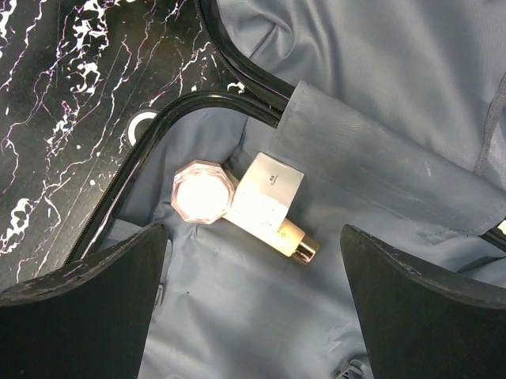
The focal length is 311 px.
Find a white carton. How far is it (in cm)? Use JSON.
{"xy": [269, 193], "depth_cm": 31.3}
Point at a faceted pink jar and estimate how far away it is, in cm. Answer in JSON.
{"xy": [204, 191], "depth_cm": 32.3}
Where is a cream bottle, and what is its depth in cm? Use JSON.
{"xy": [292, 239], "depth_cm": 34.6}
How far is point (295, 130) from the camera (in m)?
0.269
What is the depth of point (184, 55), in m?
0.395
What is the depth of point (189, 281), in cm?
36.3
